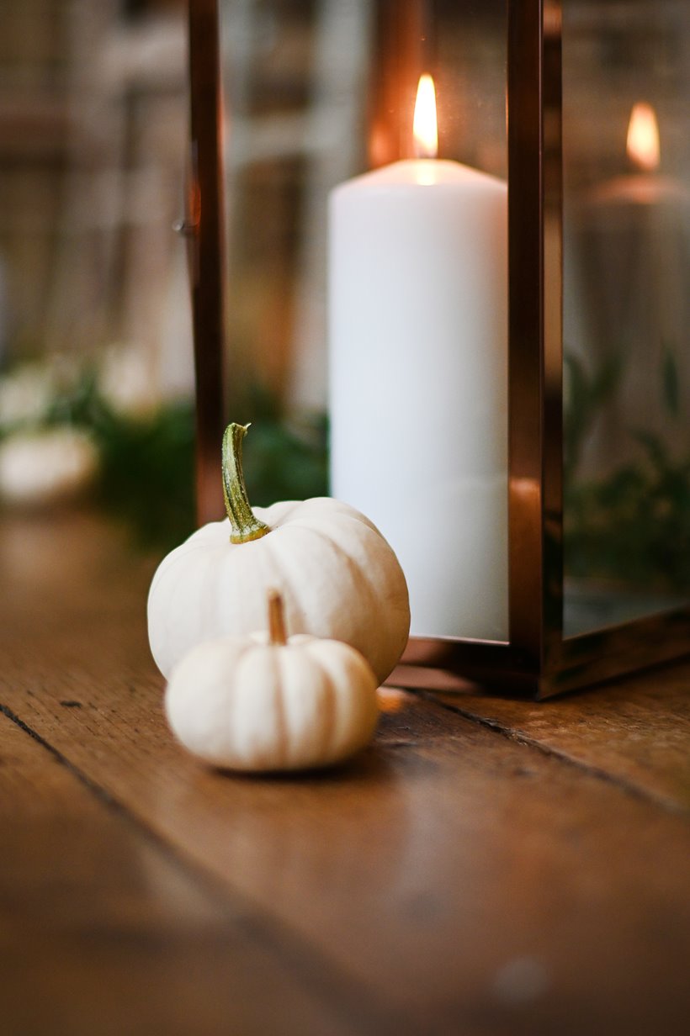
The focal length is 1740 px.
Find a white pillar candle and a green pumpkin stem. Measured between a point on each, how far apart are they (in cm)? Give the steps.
White pillar candle: at (425, 383), depth ≈ 66.8 cm
Green pumpkin stem: at (238, 489), depth ≈ 62.4 cm
Gap in the image plane ≈ 8.0 cm
Depth gap = 66.8 - 62.4 = 4.4 cm
Distance = √(gap in the image plane² + depth gap²) = √(8.0² + 4.4²) = 9.1 cm
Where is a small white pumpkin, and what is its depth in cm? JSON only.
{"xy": [287, 562], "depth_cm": 60.2}
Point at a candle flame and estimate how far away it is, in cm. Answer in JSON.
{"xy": [425, 119], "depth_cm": 67.2}
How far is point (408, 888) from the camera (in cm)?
48.3
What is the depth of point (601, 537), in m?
0.78
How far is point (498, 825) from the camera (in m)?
0.52
